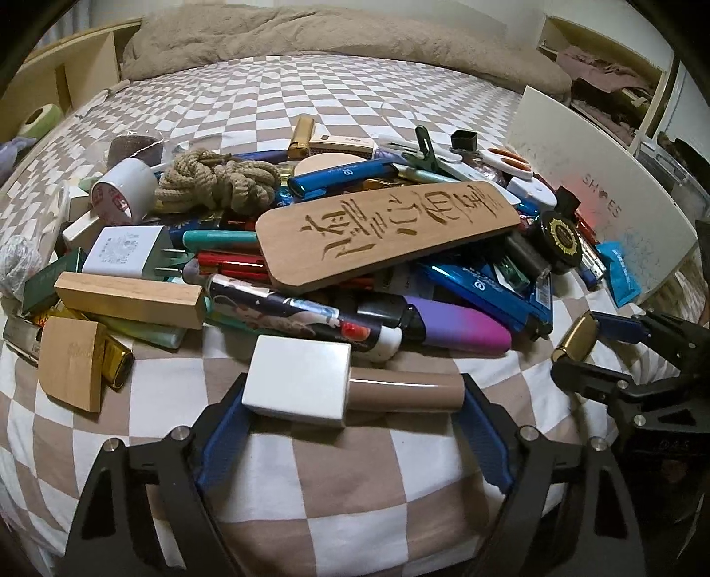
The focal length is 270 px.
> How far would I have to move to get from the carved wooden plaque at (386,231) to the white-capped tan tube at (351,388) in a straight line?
Around 2.7in
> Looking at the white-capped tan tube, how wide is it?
Around 0.6in
